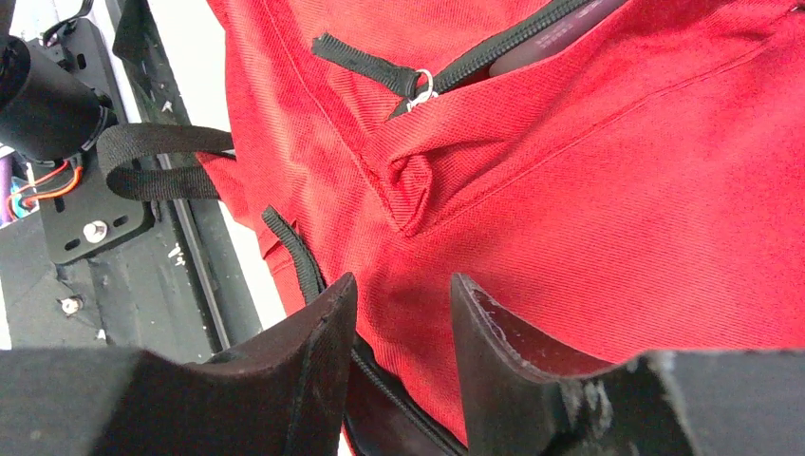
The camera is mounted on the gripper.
From which side should air be blown at the red cloth at [590, 180] to move it toward the photo's middle, left or right?
1: right
2: left
1
If you were aiming the camera, would you swing it right or left to put the dark strap at [132, 142] dead centre?
1: right
2: left
2
